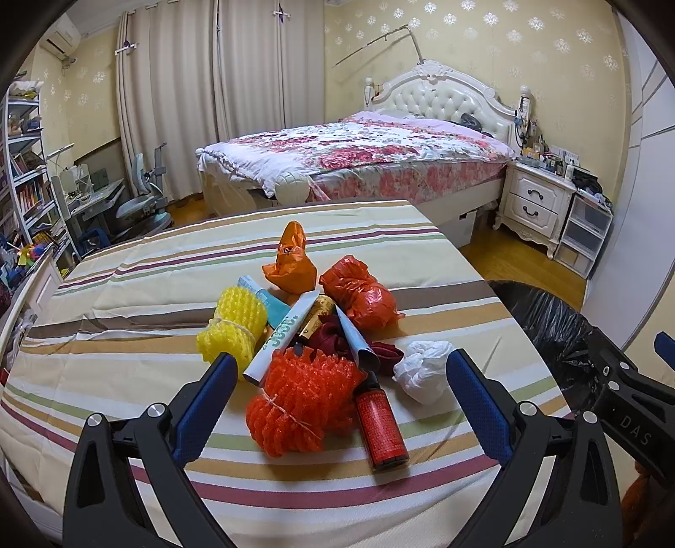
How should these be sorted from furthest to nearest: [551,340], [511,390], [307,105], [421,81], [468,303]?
[307,105], [421,81], [551,340], [468,303], [511,390]

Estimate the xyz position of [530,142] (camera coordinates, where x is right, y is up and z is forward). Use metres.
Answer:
(1.506, 1.123, 1.417)

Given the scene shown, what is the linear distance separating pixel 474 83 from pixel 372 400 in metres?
2.521

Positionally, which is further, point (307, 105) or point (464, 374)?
point (307, 105)

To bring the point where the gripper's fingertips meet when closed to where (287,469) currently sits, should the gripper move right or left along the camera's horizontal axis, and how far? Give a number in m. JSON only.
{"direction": "left", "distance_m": 0.035}

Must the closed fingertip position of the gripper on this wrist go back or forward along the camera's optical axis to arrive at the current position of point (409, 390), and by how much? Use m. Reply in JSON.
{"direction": "forward", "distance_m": 0.028}

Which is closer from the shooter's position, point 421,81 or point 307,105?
point 421,81

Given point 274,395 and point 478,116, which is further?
point 478,116

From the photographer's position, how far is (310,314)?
0.214m

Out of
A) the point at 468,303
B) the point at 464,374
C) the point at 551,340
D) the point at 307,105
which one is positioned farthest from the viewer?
the point at 307,105

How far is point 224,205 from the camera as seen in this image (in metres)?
1.581

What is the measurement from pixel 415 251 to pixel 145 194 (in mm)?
2345

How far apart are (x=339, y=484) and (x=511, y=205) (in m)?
1.977

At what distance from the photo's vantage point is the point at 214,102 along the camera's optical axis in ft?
6.618

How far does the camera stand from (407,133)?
1.455 m

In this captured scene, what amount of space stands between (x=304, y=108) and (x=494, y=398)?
136.78 inches

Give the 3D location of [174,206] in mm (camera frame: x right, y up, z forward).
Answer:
(-1907, 877, 2434)

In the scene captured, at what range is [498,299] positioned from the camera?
0.805ft

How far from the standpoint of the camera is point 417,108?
206.9 centimetres

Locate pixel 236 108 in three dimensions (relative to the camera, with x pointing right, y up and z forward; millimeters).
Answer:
(-1155, 1933, 2205)

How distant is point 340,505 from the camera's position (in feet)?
0.375

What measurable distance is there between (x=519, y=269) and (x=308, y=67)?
3180mm

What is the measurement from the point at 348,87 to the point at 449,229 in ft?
8.790

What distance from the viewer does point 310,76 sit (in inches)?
96.80

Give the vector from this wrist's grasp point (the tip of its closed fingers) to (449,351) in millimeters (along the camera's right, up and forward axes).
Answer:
(70, -9, 21)

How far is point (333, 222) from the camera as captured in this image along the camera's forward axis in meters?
0.395

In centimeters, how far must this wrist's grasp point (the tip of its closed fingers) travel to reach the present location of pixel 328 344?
5.5
